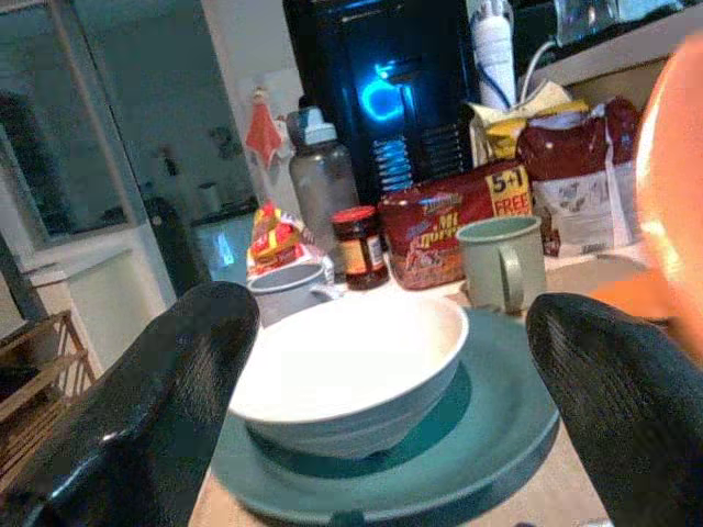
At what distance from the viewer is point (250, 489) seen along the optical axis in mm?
237

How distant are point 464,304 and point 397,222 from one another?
131 millimetres

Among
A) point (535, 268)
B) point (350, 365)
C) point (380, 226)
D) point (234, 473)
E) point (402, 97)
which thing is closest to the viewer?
point (234, 473)

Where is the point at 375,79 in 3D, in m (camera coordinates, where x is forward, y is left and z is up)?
(0.688, -0.030, 0.285)

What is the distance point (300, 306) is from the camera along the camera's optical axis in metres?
0.435

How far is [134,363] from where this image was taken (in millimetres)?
65

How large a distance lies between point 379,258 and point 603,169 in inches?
11.22

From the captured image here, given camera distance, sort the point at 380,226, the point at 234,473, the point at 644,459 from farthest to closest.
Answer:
the point at 380,226 > the point at 234,473 > the point at 644,459

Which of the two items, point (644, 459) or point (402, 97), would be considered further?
point (402, 97)

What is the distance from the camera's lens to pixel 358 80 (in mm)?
687

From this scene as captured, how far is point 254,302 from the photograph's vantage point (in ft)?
0.323

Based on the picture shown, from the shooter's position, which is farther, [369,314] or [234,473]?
[369,314]

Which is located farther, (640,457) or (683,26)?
(683,26)

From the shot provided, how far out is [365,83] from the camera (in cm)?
68.8

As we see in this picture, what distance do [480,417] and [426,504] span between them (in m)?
0.095

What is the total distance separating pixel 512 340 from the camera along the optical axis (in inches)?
12.70

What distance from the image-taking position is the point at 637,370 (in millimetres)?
66

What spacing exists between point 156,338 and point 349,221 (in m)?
0.522

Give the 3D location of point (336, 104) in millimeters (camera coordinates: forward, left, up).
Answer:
(692, 30, 247)

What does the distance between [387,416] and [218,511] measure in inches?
5.03

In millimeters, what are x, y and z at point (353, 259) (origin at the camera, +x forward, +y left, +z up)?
(603, 4, 6)

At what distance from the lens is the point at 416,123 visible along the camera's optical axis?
70.8 cm

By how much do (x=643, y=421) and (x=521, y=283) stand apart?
34.5 cm
